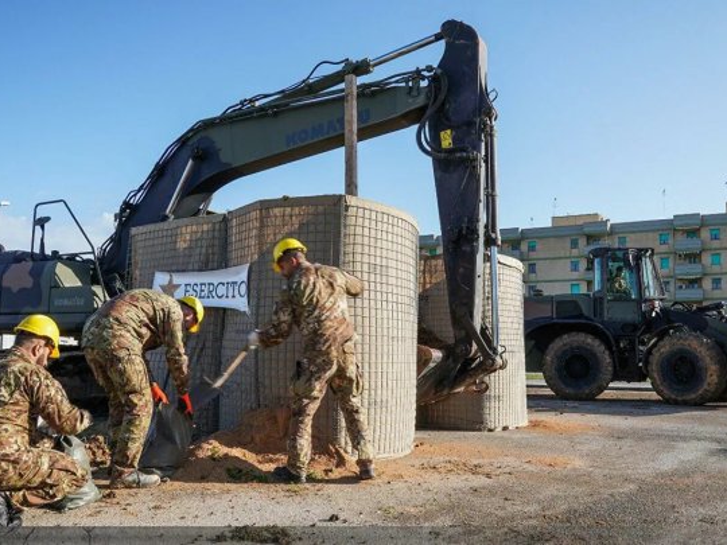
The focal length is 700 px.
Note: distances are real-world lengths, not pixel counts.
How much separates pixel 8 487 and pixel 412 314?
3.79m

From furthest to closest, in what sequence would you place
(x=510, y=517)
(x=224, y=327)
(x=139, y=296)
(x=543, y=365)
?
(x=543, y=365), (x=224, y=327), (x=139, y=296), (x=510, y=517)

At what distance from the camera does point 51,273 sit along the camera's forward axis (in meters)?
9.02

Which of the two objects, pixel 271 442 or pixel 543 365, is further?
pixel 543 365

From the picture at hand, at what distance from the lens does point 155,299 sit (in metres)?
5.66

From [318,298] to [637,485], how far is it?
112 inches

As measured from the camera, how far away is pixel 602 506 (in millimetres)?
4606

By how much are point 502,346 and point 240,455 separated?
360cm

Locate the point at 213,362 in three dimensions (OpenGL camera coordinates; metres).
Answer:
(-1.47, -0.88, -6.94)

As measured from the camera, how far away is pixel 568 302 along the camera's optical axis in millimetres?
14059

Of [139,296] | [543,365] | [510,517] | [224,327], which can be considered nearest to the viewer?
[510,517]

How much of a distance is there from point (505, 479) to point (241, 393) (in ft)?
8.18

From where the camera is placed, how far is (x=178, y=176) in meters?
9.34

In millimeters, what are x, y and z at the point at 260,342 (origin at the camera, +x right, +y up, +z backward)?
(-815, -555, -5610)

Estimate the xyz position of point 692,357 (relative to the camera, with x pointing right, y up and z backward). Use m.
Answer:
(5.53, -1.42, -11.66)

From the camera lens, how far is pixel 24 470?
14.1 ft

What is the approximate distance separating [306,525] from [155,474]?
170cm

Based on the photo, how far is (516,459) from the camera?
255 inches

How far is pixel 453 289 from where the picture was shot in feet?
25.7

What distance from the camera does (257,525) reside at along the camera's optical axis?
4130 millimetres

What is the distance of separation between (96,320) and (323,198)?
7.26ft

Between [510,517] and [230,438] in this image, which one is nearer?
[510,517]
